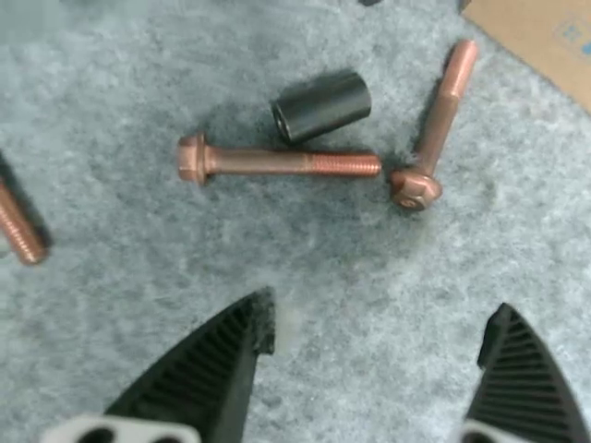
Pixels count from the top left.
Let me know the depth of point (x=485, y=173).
About 17.1 centimetres
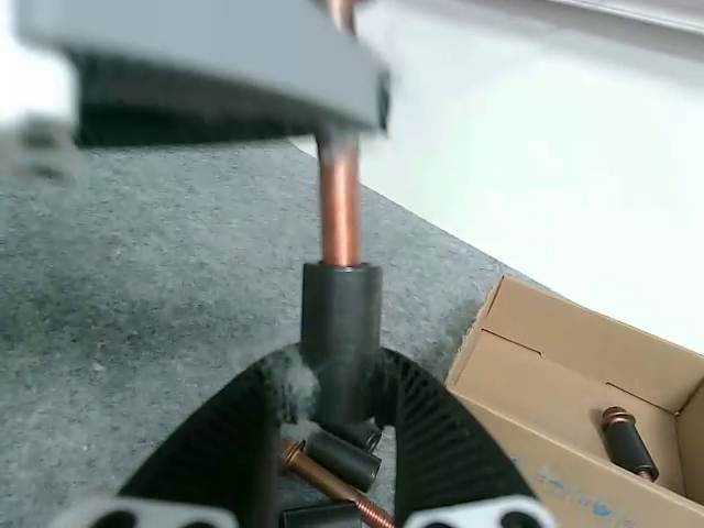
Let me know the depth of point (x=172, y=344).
About 30.7 centimetres
